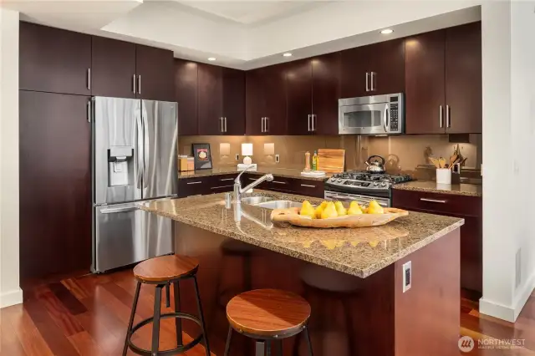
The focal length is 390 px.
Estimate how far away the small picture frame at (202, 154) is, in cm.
523.2
